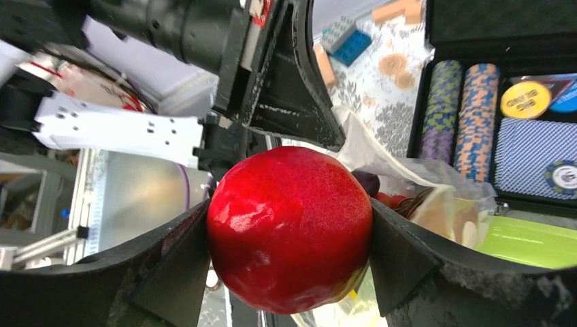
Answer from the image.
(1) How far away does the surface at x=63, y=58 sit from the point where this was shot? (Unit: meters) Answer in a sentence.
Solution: In this image, the depth of the surface at x=63, y=58 is roughly 0.582 meters.
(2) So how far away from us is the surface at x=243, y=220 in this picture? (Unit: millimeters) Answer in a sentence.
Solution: Along the camera's viewing axis, the surface at x=243, y=220 is 103 millimeters out.
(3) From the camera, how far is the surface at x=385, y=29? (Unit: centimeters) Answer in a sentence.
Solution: From where the picture was taken, the surface at x=385, y=29 is about 53.1 centimeters away.
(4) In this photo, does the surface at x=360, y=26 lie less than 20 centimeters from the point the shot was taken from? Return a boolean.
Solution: False
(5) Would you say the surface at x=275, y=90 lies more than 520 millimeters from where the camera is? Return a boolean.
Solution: False
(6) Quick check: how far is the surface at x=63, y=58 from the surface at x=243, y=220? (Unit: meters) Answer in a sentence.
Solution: From the surface at x=63, y=58 to the surface at x=243, y=220 it is 0.690 meters.
